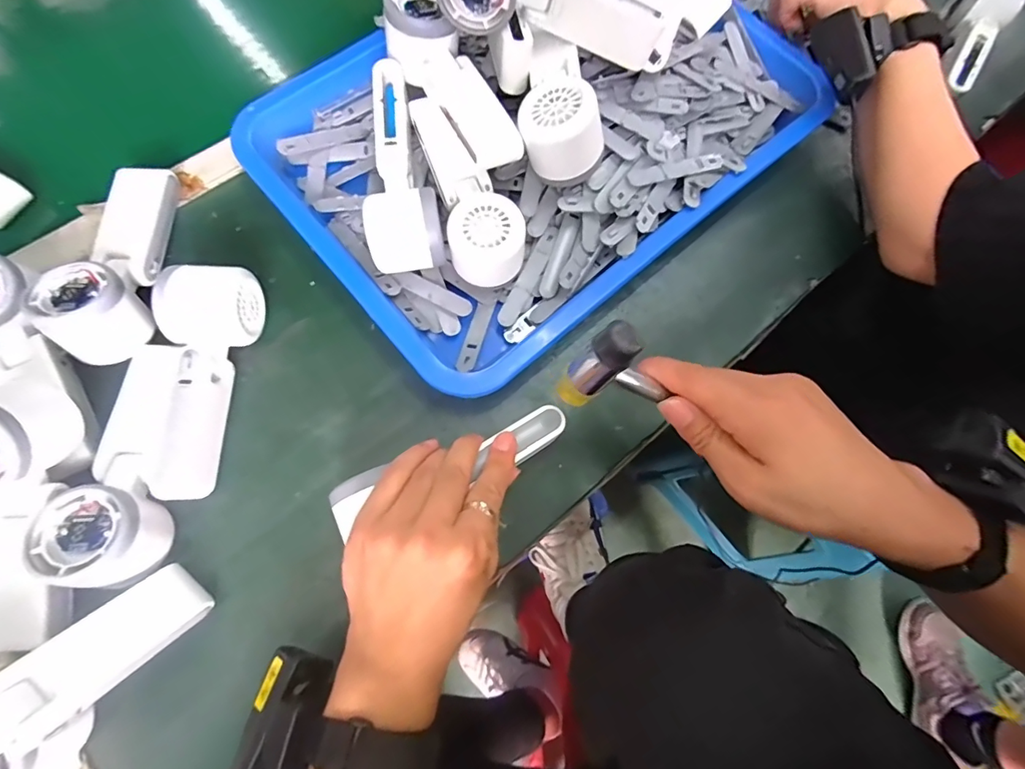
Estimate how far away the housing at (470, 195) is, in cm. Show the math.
Endpoints: (429, 98), (483, 287)
True span ≈ 15.6 cm
Span in the image = √((483 - 429)² + (287 - 98)²) = 197 px
Focal length ≈ 470 px
Distance from the camera = focal length · true span / span in the image = 470 · 15.6 / 197 = 37.2 cm
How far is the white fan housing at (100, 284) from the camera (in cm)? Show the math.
Endpoints: (176, 176), (53, 342)
True span ≈ 15.4 cm
Span in the image = √((176 - 53)² + (342 - 176)²) = 207 px
Distance from the camera = focal length · true span / span in the image = 470 · 15.4 / 207 = 35.0 cm
